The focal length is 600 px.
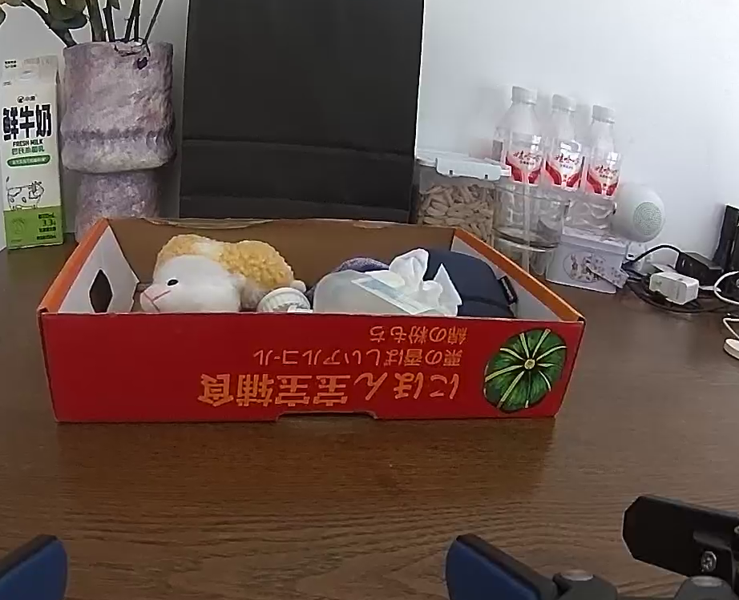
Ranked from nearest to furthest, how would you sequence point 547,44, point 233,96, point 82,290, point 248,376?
1. point 248,376
2. point 82,290
3. point 233,96
4. point 547,44

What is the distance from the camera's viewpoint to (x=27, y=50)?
63.1cm

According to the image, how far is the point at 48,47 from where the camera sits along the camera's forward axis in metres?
0.635

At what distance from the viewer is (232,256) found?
0.418 meters

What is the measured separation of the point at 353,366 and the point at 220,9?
1.471ft

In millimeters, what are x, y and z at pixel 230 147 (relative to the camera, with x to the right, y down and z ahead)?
(-144, -167, 621)

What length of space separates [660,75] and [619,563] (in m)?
0.749

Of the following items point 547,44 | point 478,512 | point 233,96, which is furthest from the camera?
point 547,44

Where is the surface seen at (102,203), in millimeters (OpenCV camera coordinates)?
(-293, -116, 622)

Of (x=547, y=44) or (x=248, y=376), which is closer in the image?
(x=248, y=376)

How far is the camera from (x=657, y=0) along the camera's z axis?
2.374ft

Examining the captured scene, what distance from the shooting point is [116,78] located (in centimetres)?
56.3

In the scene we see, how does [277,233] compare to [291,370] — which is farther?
[277,233]

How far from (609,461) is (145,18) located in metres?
0.675

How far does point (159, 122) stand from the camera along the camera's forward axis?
0.609 meters

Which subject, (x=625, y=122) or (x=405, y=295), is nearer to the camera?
(x=405, y=295)

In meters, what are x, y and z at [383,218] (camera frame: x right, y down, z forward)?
(0.017, -0.091, 0.665)

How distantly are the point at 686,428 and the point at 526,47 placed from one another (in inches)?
21.03

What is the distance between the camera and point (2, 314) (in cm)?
44.5

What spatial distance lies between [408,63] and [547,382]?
15.31 inches

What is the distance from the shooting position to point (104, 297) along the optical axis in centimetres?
39.6

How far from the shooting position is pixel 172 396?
1.032ft

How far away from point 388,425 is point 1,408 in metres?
0.239
